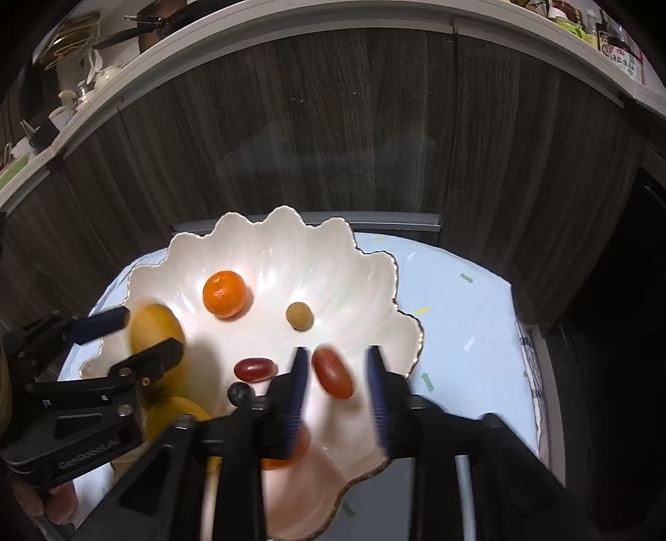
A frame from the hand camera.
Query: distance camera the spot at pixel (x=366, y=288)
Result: I'd estimate 19.1 centimetres.
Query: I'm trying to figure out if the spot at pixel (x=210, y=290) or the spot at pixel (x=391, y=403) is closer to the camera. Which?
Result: The spot at pixel (x=391, y=403) is closest.
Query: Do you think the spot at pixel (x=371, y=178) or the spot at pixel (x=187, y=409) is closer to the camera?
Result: It's the spot at pixel (x=187, y=409).
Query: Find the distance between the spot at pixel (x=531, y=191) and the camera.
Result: Estimated at 32.2 centimetres.
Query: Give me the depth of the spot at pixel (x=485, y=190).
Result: Around 34.8 centimetres.
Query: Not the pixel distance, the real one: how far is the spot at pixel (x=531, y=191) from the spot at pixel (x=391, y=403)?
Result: They're about 44.5 centimetres apart.
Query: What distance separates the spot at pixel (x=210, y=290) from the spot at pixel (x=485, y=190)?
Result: Just about 41.5 centimetres.
